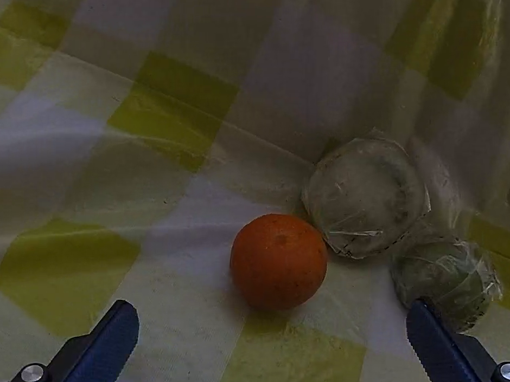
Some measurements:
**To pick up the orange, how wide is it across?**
39mm.

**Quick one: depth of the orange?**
126mm.

